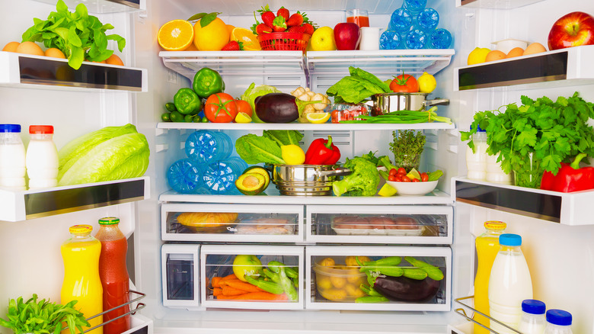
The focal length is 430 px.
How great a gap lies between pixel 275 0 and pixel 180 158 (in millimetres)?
1069

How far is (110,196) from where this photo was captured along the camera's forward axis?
1503mm

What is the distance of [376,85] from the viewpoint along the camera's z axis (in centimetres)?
221

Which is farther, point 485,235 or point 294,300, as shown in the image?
point 294,300

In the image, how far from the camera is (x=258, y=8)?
2551 mm

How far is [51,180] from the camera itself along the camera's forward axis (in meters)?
1.36

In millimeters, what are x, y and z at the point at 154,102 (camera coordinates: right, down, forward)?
(-696, -315, 2088)

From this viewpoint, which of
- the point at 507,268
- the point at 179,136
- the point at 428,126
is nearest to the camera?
the point at 507,268

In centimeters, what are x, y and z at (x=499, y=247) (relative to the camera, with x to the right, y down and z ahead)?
(77, 31, 162)

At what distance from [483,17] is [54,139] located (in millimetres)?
1774

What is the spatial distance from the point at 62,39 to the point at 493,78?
1.45 m

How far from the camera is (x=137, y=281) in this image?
1.94 meters

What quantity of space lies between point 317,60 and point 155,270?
1328mm

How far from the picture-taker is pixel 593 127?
1.37 meters

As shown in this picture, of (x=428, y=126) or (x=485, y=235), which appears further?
(x=428, y=126)

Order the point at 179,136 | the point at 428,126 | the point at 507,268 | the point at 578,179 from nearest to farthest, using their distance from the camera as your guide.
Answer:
the point at 578,179 < the point at 507,268 < the point at 428,126 < the point at 179,136

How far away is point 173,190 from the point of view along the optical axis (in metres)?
2.37

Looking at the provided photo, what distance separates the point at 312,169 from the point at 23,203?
1269 millimetres

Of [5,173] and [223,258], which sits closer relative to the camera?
[5,173]

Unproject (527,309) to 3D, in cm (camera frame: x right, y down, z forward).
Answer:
(73, 45, 134)

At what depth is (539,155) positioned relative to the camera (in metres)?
1.26

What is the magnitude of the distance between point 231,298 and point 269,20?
1.43 meters

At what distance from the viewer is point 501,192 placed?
1.41 meters
